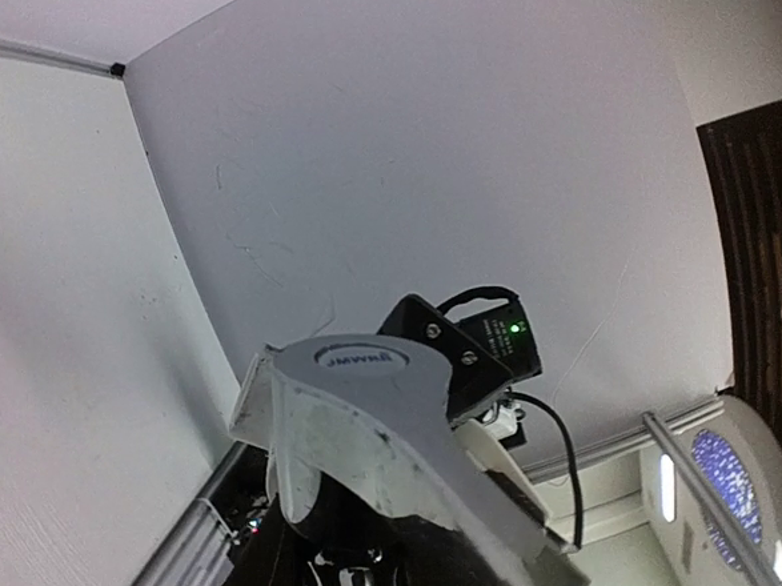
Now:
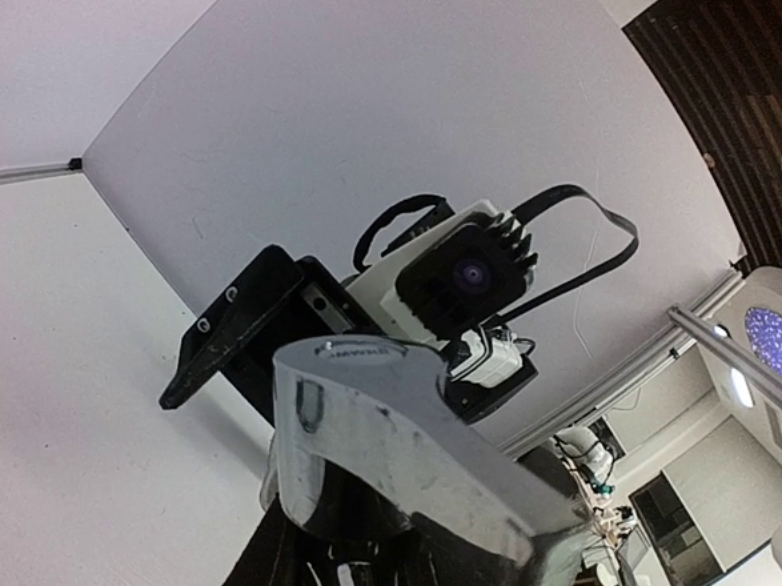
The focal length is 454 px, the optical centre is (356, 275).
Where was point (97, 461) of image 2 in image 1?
[45, 386]
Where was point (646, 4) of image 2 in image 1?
[717, 116]
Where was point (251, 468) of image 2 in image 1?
[195, 436]
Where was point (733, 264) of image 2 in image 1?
[718, 391]
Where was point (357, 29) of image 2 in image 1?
[449, 39]
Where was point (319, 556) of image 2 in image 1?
on the gripper
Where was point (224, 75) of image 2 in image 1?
[300, 35]
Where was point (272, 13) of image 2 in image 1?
out of view
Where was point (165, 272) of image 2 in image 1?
[171, 209]
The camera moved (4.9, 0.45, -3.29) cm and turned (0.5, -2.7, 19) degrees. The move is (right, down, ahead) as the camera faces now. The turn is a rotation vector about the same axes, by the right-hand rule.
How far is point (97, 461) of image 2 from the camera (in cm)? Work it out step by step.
In image 1: (45, 386)
Lens distortion: too large to triangulate
Depth ≈ 47.2 cm
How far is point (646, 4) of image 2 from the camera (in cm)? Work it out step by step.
In image 1: (717, 116)
Lens distortion: too large to triangulate
Depth ≈ 102.9 cm
